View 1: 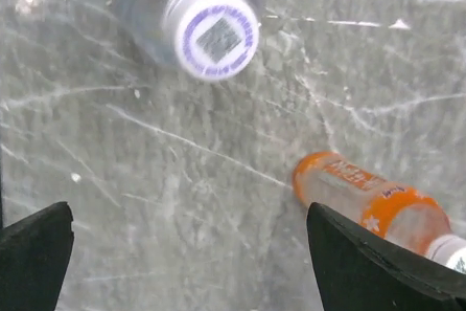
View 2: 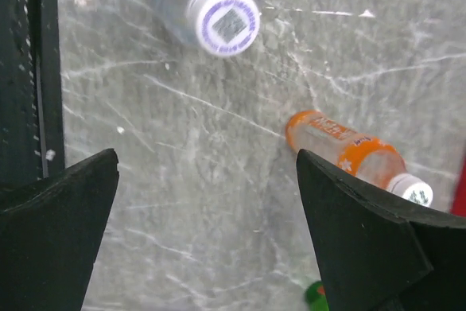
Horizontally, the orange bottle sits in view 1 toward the right.
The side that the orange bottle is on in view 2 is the right.
